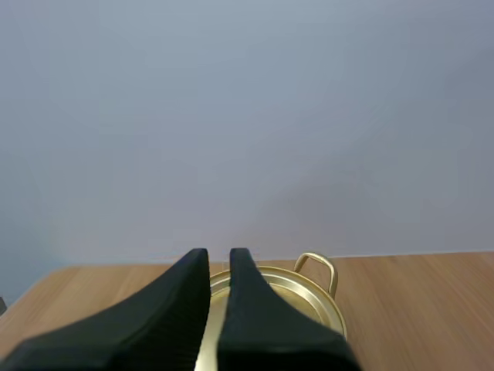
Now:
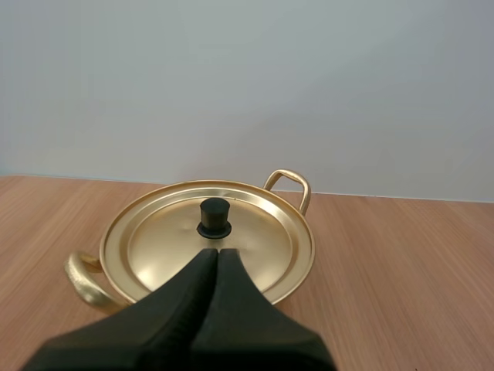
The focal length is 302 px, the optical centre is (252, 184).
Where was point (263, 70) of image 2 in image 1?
[281, 157]
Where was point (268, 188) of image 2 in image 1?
[297, 269]
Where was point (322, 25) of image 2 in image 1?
[329, 114]
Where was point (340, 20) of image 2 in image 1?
[344, 108]
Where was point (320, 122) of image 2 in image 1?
[340, 194]
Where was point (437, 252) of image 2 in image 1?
[476, 314]
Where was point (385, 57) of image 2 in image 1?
[391, 132]
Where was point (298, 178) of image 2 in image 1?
[324, 261]
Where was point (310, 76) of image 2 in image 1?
[324, 156]
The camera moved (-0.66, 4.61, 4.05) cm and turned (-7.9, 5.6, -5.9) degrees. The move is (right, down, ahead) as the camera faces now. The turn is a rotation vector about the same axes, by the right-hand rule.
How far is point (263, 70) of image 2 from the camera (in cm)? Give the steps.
Match in image 1: (281, 157)
Lens distortion: small
Corrected for the turn = (281, 157) rotated by (7.9, -5.6, 5.9) degrees = (257, 116)
Shift in y = 116 - 70 = 46 px
Pixels from centre = 116 - 184 = -68 px
Depth = (focal length × move down - pixels from centre × move ahead) / shift = (302 × 4.61 - (-68) × 4.05) / 46 = (1392.22 - (-275.4)) / 46 = 1667.62 / 46 = 36.3 cm
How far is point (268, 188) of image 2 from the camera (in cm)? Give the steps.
Match in image 1: (297, 269)
Lens distortion: small
Corrected for the turn = (297, 269) rotated by (7.9, -5.6, 5.9) degrees = (260, 227)
Shift in y = 227 - 188 = 39 px
Pixels from centre = 227 - 184 = 43 px
Depth = (focal length × move down - pixels from centre × move ahead) / shift = (302 × 4.61 - 43 × 4.05) / 39 = (1392.22 - 174.15) / 39 = 1218.07 / 39 = 31.2 cm
